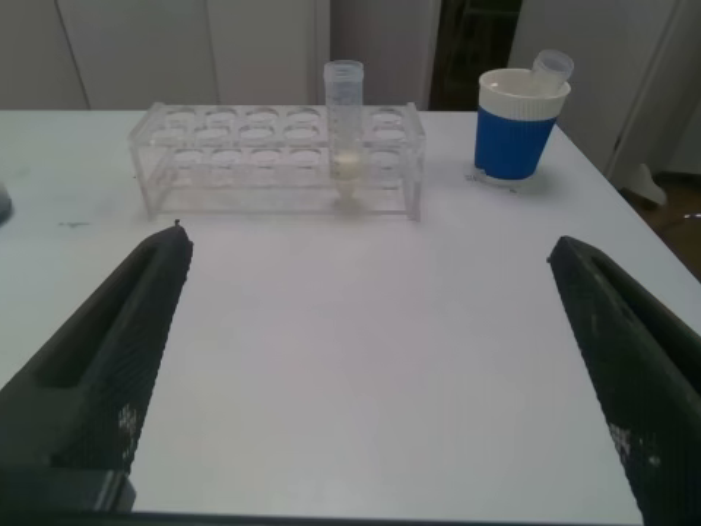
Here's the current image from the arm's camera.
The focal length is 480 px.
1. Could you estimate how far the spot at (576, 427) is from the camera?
about 26.3cm
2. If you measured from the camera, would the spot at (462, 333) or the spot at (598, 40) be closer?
the spot at (462, 333)
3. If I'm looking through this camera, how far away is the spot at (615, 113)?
about 149.3cm
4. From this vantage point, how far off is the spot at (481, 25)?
about 264.2cm
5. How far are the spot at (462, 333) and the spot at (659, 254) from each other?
about 19.4cm
